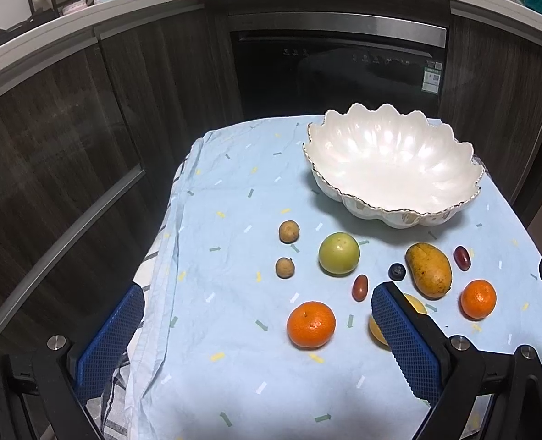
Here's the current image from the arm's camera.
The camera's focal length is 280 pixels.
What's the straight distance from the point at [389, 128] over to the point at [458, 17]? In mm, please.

approximately 340 millimetres

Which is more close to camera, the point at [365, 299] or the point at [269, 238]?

the point at [365, 299]

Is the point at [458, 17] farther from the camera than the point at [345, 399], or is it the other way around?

the point at [458, 17]

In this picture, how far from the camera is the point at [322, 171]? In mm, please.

approximately 408 millimetres

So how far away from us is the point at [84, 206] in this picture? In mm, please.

approximately 493 millimetres

